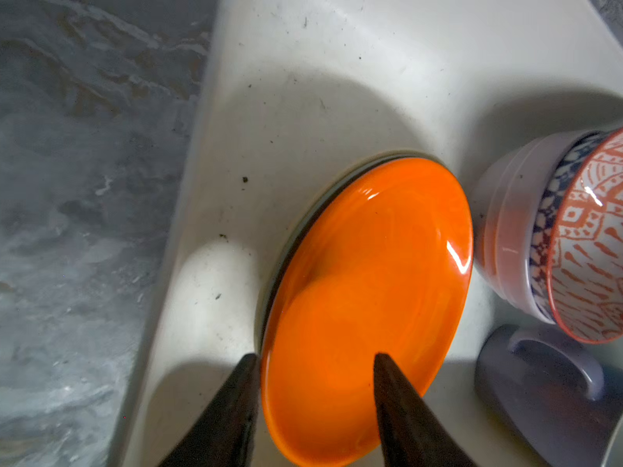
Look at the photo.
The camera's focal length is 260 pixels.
Input: Give the depth of the spot at (x=341, y=94) relative to the camera.
(a) 4 cm
(b) 8 cm
(c) 2 cm
(d) 15 cm
Output: (d)
Input: Is it the case that the spot at (x=436, y=388) is closer to the camera than the spot at (x=601, y=47)?
(a) Yes
(b) No
Output: (b)
Input: Can you tell if the spot at (x=449, y=197) is closer to the camera than the spot at (x=145, y=70)?
(a) Yes
(b) No
Output: (b)
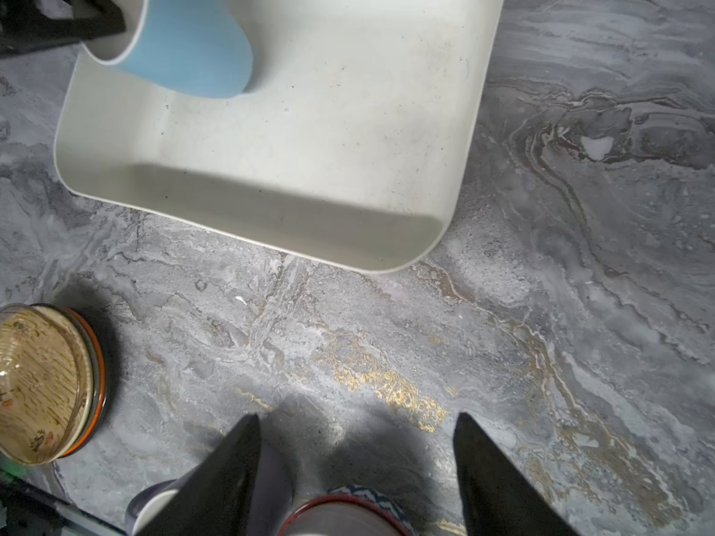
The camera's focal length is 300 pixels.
Input: Give the depth of the spot at (x=109, y=142) relative to the camera.
(a) 127 cm
(b) 63 cm
(c) 16 cm
(d) 32 cm
Output: (d)
